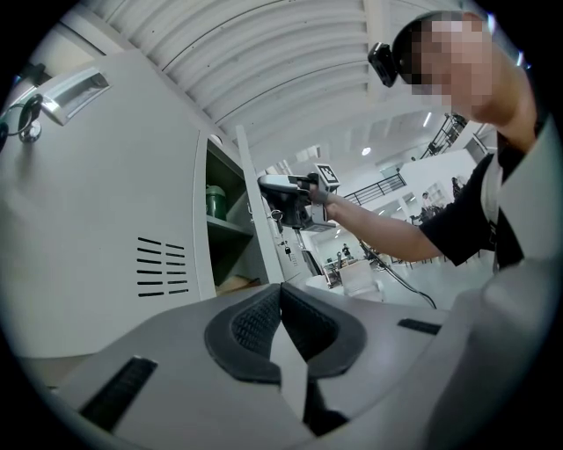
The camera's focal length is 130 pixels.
Prompt: I'd like the distance from the camera to point [284, 106]. Don't use digits.
Response: forty-five inches

Prompt: What's the spatial distance between point [367, 182] and point [247, 125]? Don't use digits.
Response: two hundred seventy-three inches

Prompt: Give the depth of point [338, 156] relative to the camera. Don't use digits.
Response: two hundred six inches

Prompt: Between point [241, 208] and point [338, 156], what's the distance? Don't use digits.
Response: two hundred forty-two inches

Prompt: what's the real distance point [188, 252] to point [182, 132]
Don't use digits.
Response: ten inches

Prompt: From where the camera sits, does point [247, 125] lie nearer than point [367, 182]? Answer yes or no.
Response: yes

Prompt: How far is point [241, 208] from where the picture was taken? Don't use digits.
Response: twenty-one inches

